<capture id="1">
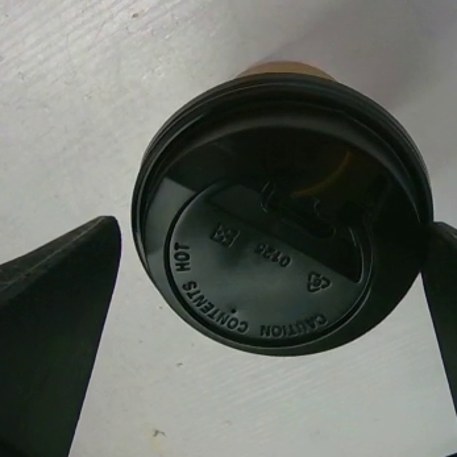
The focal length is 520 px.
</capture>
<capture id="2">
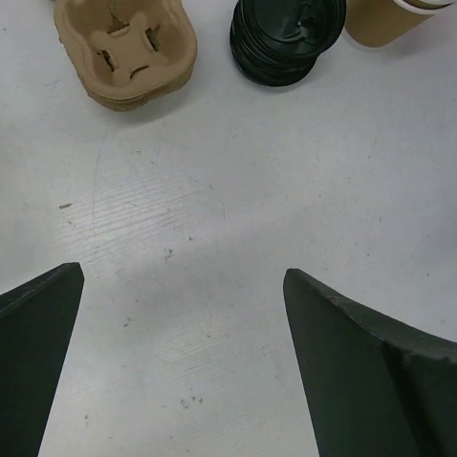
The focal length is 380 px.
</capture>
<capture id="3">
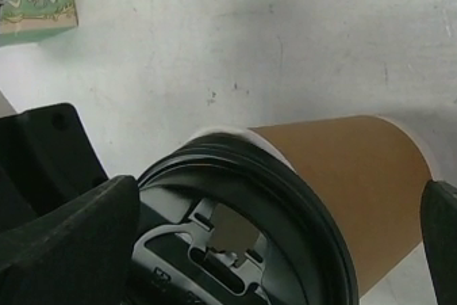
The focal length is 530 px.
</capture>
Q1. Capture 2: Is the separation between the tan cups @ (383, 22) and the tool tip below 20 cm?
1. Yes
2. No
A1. 2

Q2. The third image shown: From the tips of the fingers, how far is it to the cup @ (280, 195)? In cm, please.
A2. 0.6 cm.

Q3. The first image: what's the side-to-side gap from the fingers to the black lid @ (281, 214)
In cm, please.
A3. Right by 0.4 cm.

